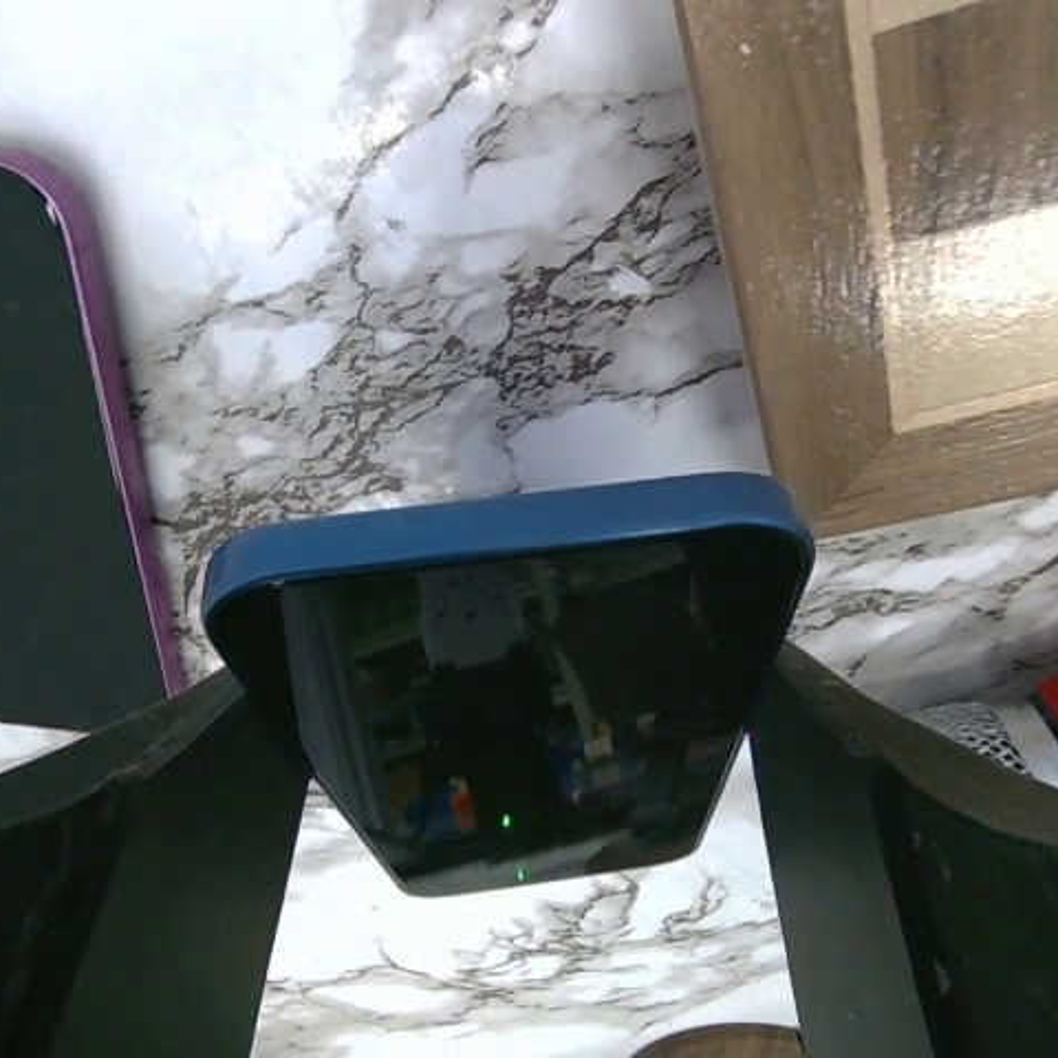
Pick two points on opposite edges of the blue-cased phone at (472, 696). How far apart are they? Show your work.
True size ≈ 7.0 cm
Edge pixels: (268, 721), (774, 660)
Size in pixels = √((774 − 268)² + (721 − 660)²) = 510 px
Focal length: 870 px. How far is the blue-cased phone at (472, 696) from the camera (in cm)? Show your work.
Depth = focal length × true size / size in pixels = 870 × 7.0 / 510 = 11.9 cm
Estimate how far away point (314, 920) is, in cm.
28.6
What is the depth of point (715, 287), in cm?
16.7
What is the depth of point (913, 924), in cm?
7.7
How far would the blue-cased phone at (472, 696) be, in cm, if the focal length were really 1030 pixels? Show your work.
Depth = focal length × true size / size in pixels = 1030 × 7.0 / 510 = 14.1 cm
